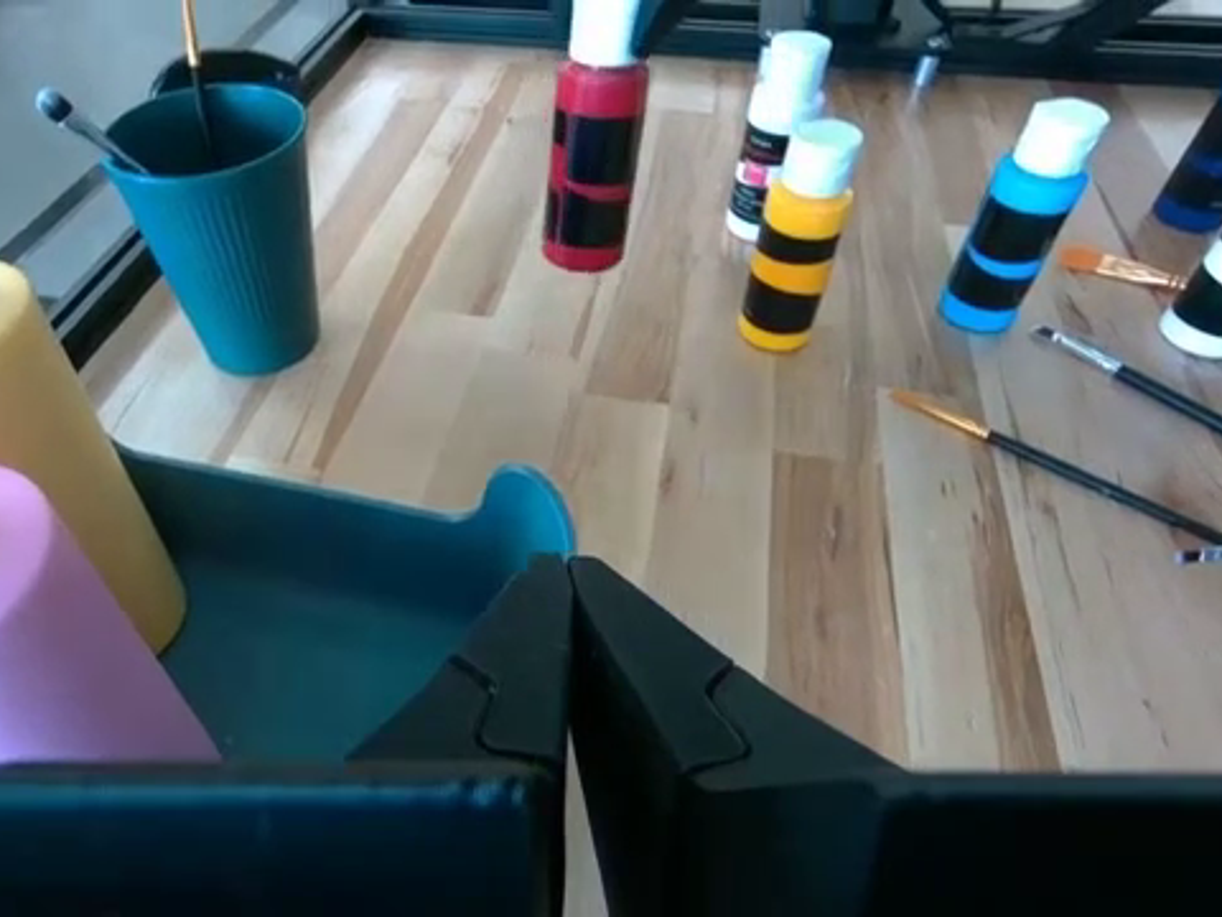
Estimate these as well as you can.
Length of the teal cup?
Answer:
Looks like 10 cm.
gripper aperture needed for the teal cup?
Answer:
Probably around 6 cm.
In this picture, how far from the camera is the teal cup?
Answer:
The camera is 31 cm from the teal cup.
